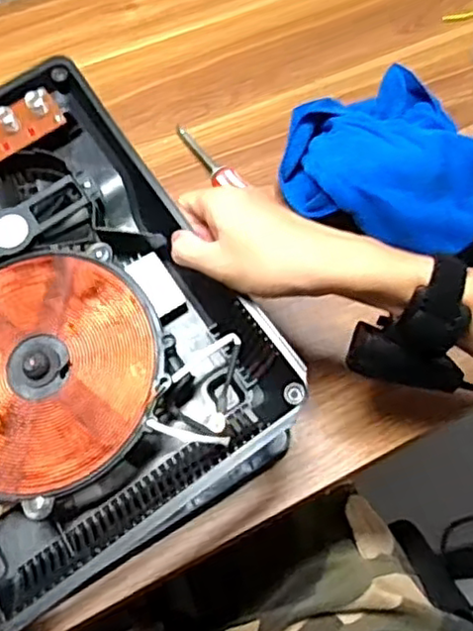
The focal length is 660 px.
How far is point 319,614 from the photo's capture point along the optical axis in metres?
0.605

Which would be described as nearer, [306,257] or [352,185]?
[306,257]

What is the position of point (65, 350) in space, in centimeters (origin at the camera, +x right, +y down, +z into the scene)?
(-11.1, 2.1, 43.1)

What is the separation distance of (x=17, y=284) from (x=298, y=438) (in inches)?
9.24

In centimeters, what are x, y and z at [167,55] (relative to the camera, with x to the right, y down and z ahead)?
(-7.2, -27.1, 65.6)

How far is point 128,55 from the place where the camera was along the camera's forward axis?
0.653m

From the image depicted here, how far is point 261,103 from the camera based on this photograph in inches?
25.05

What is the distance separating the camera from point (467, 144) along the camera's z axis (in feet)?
1.784

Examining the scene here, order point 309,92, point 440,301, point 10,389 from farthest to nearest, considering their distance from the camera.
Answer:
point 309,92
point 10,389
point 440,301

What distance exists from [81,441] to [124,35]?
0.454m

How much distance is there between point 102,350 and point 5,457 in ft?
0.278

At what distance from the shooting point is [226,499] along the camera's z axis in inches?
19.44

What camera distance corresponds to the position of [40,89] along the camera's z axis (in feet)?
1.614

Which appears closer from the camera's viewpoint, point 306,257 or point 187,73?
point 306,257

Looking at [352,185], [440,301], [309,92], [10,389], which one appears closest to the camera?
[440,301]

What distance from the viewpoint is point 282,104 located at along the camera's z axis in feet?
2.088

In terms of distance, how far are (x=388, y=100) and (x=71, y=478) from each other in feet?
1.408

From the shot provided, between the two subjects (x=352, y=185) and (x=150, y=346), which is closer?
(x=150, y=346)

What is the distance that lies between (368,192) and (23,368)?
29.6cm

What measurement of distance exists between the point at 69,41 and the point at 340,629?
617 millimetres

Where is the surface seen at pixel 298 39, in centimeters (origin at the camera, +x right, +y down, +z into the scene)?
(6.6, -29.5, 66.9)

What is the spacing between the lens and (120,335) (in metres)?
0.431

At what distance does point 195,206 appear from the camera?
1.441ft
